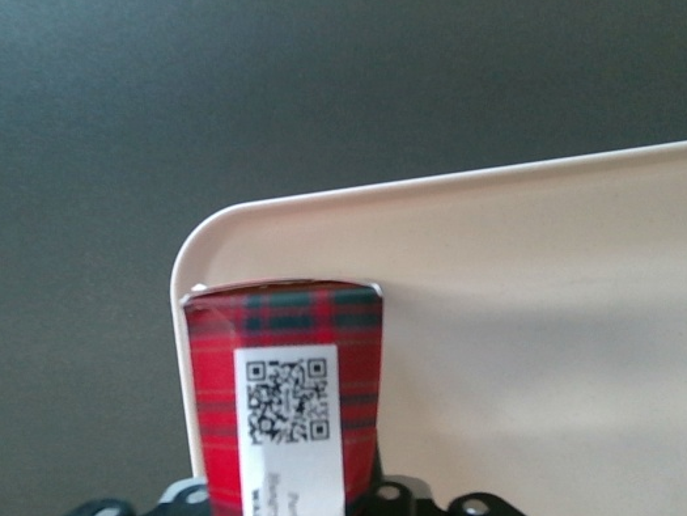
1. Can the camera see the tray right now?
yes
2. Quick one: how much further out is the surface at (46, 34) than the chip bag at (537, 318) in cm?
not in the image
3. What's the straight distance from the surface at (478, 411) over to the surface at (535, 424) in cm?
2.4 cm
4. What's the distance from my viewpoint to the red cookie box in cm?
9.6 cm
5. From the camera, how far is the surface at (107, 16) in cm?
22.6 cm
